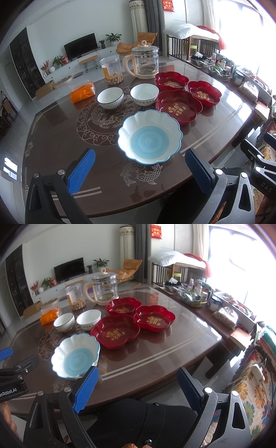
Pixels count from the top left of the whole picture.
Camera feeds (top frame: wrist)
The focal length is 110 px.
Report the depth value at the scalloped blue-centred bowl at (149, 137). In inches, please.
Approx. 12.6 inches
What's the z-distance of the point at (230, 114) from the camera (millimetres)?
Approx. 347 millimetres
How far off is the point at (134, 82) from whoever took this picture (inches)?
Approx. 22.3 inches
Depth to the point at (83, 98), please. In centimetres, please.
Approx. 51.4 centimetres
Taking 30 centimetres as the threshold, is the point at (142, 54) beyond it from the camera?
Yep
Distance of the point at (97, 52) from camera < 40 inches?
Nope
